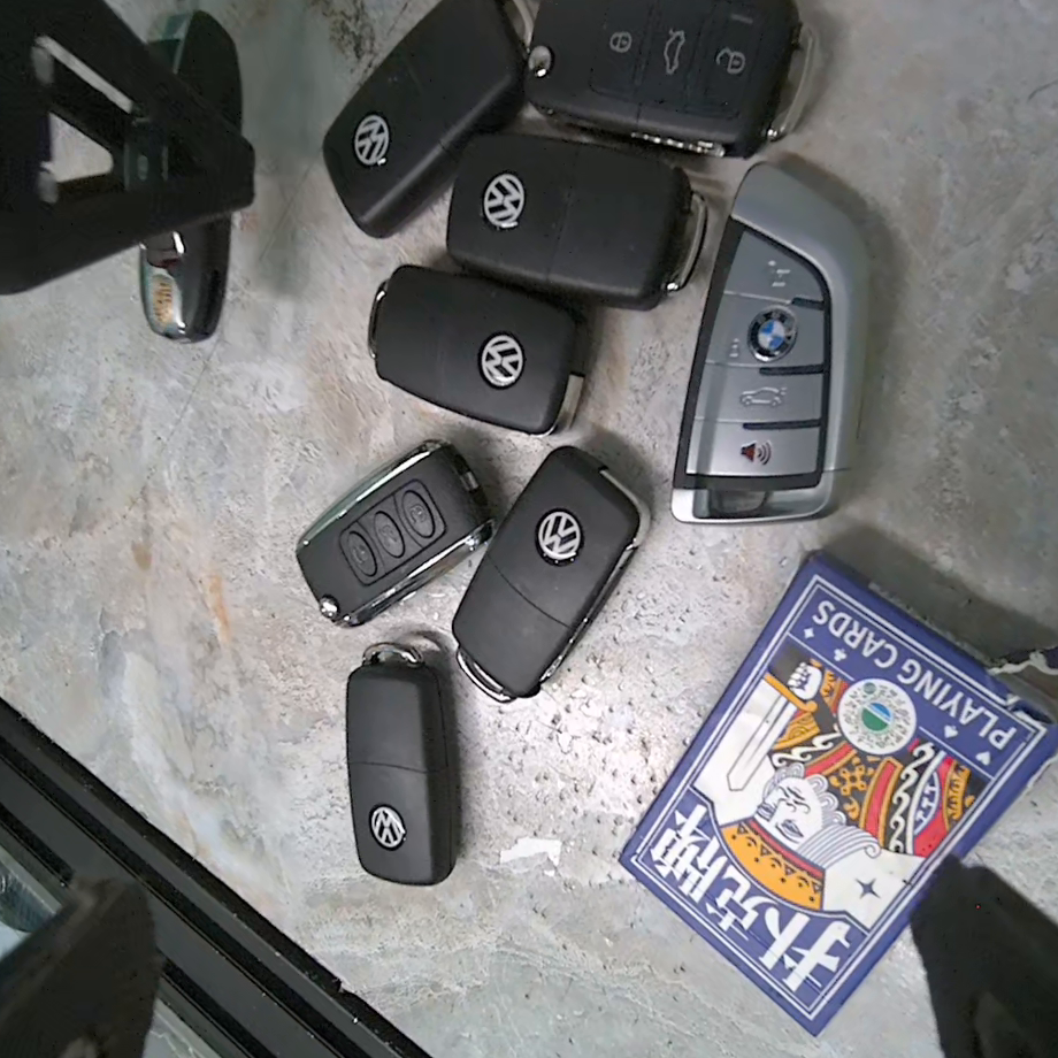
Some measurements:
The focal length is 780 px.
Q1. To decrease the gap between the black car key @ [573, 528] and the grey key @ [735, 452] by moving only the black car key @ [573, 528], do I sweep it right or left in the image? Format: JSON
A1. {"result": "right"}

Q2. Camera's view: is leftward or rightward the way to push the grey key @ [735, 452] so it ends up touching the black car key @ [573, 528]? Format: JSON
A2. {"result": "leftward"}

